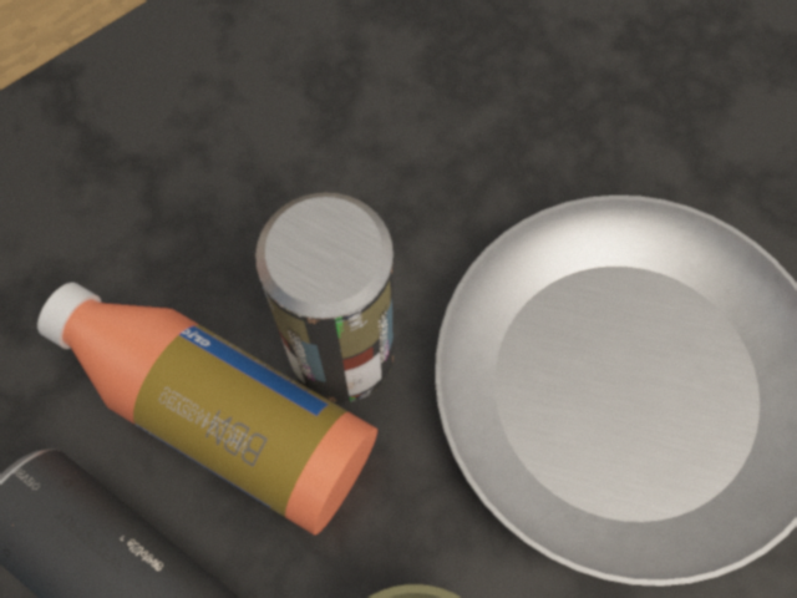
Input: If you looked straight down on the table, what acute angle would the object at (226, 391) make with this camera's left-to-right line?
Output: 31°
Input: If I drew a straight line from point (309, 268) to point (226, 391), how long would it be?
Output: 0.093 m
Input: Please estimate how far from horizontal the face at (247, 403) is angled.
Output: 8°
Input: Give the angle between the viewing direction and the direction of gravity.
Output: 21°
